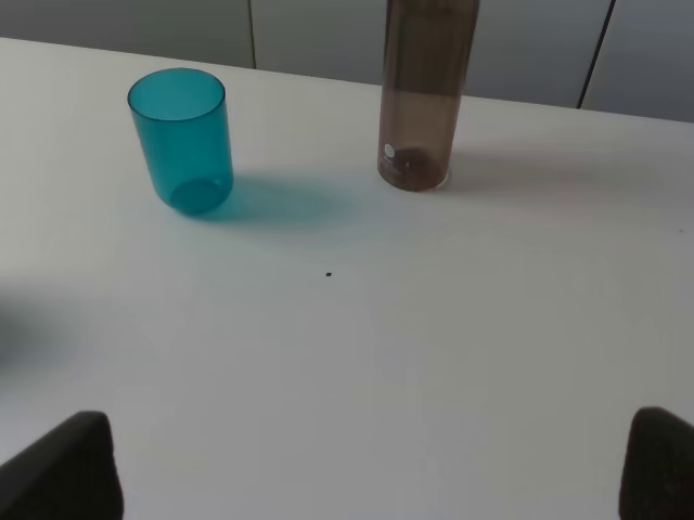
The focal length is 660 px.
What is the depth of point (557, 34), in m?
0.786
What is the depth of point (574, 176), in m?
0.599
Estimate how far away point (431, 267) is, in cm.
51.5
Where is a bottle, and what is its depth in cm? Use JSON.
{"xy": [429, 33], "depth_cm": 45.9}
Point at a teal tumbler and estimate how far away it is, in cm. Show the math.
Pixel: (177, 103)
Edge pixels: (168, 69), (210, 209)
Apparent size = √((210 - 168)² + (209 - 69)²) = 146 px
Real size ≈ 11.5 cm
Depth = focal length · real size / apparent size = 660 · 11.5 / 146 = 52.0 cm
